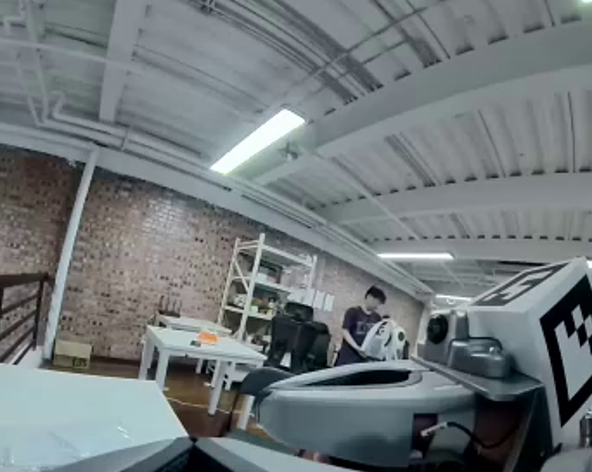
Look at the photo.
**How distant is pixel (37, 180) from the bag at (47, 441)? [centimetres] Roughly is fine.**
~309 centimetres

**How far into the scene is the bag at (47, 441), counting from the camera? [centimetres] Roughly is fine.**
~23 centimetres

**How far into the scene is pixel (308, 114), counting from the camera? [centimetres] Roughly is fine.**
~256 centimetres

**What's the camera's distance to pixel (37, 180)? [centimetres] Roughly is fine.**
~200 centimetres

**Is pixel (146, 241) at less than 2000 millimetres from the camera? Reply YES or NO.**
NO

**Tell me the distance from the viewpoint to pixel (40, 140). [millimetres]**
~2033 millimetres

